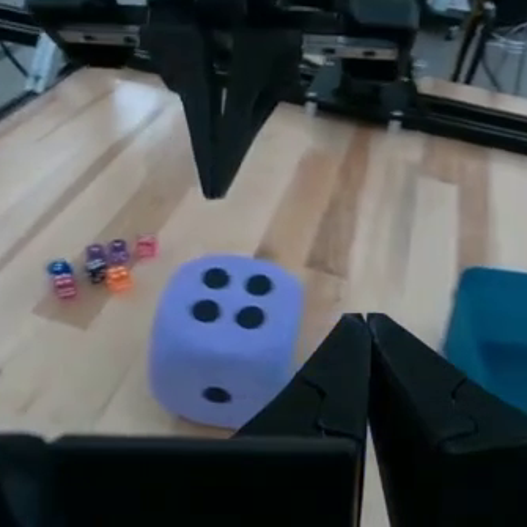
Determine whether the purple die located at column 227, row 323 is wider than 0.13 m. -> no
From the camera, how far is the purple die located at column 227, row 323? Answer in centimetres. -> About 28.3 cm from the camera.
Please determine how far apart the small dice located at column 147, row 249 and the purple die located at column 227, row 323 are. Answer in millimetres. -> About 169 mm.
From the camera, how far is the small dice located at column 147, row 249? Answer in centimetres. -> Close to 42.0 cm.
